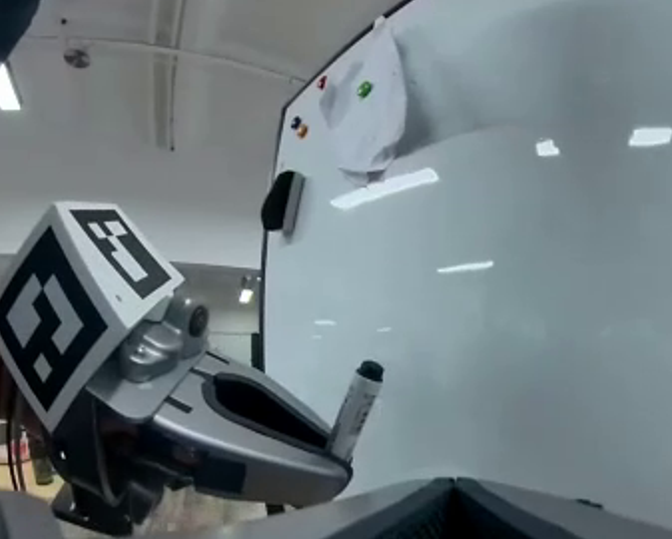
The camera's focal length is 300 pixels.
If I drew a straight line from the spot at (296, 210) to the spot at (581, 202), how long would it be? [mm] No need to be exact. 498
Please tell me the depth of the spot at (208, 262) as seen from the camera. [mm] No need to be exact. 3485
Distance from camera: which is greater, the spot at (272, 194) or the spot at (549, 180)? spot at (272, 194)
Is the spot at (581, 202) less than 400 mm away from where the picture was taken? yes
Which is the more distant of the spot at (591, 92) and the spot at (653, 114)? spot at (591, 92)
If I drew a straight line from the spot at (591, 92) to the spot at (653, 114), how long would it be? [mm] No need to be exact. 65
